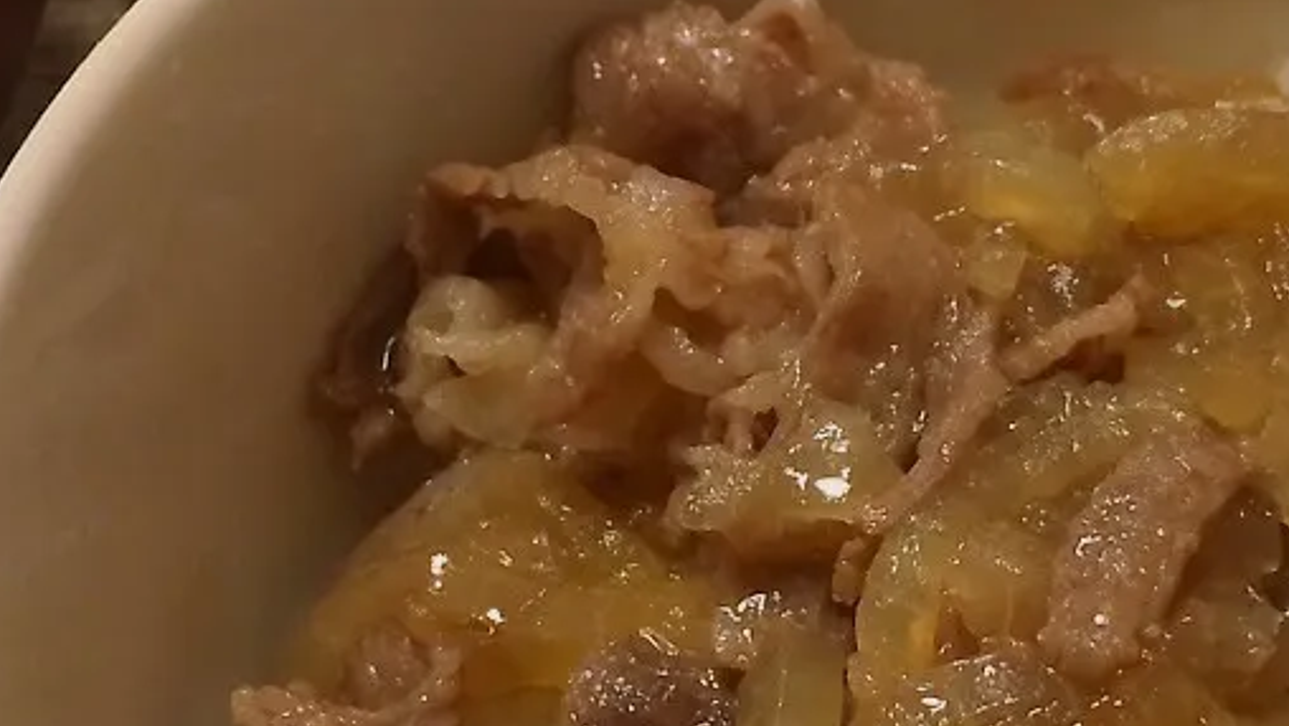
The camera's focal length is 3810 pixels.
Tell me how far it is between point (945, 209) and the translucent onion slice at (508, 580). Answer in a sentence.
The distance from point (945, 209) to the translucent onion slice at (508, 580) is 1.7 inches.
20 inches — is the translucent onion slice at (508, 580) closer than that to the camera? Write 1 for yes and 0 for no.
1
how far point (896, 338) from point (962, 214)
Answer in a sentence.
The Euclidean distance from point (896, 338) to point (962, 214) measures 0.5 inches.
Quick one: depth of point (962, 214)? Answer in a sentence.
From the viewpoint of this photo, point (962, 214) is 11.0 inches away.
